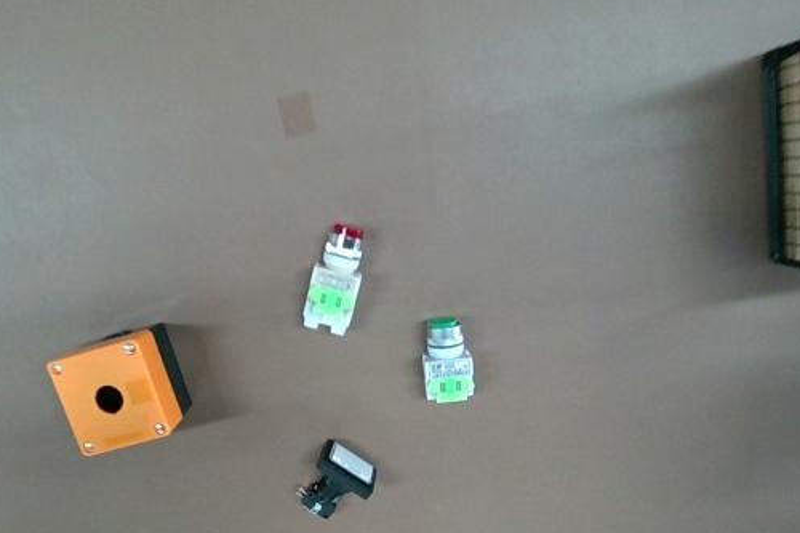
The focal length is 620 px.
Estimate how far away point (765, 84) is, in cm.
44.9
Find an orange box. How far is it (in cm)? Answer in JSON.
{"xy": [120, 388], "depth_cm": 45.3}
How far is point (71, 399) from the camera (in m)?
0.456
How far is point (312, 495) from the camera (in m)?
0.526
